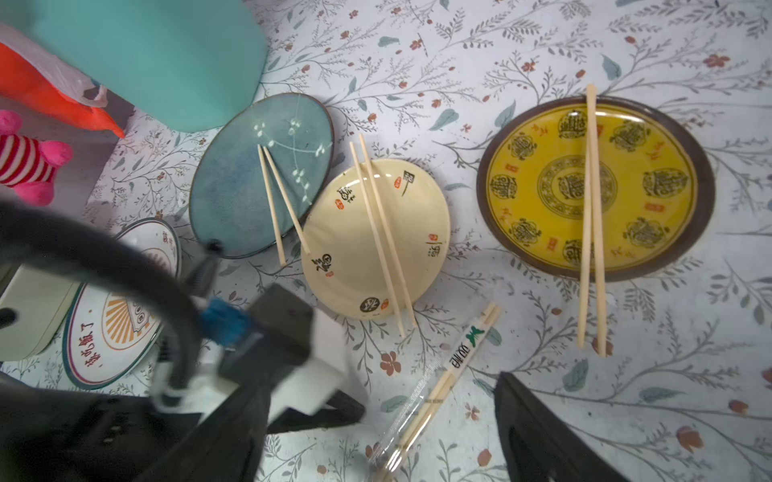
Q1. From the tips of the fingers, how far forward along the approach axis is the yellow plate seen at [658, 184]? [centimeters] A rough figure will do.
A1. Approximately 14 centimeters.

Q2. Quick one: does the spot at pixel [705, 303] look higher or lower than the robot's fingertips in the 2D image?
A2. Higher.

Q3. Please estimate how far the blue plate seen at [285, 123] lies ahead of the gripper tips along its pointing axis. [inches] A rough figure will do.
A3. Approximately 13 inches.

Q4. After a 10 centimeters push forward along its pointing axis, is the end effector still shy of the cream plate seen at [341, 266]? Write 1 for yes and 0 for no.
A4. 1

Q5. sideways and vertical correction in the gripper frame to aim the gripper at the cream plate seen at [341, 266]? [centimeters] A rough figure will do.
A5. Left 4 centimeters, then down 6 centimeters.

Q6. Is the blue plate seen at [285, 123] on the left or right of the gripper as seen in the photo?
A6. Left.

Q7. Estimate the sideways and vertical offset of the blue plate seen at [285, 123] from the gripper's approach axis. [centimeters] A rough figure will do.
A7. Left 13 centimeters, then up 5 centimeters.

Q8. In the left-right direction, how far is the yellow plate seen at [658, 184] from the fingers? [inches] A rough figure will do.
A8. Right 8 inches.

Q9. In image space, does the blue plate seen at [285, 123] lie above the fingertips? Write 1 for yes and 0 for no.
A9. 1.

